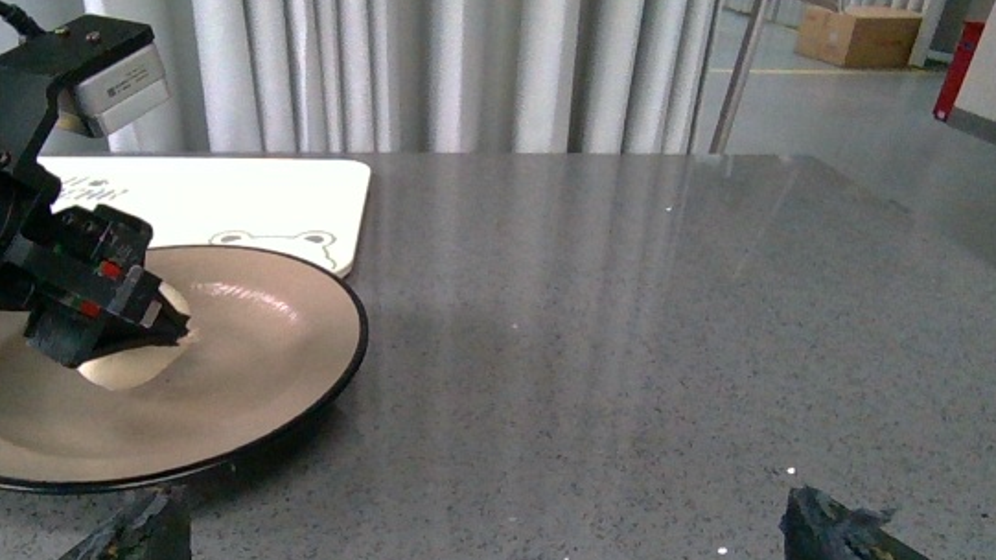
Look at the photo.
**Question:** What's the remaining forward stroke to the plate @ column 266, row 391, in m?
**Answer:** 0.236 meters forward.

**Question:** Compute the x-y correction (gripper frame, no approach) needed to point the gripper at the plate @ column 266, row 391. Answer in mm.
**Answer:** Move the gripper 83 millimeters to the left and 139 millimeters down.

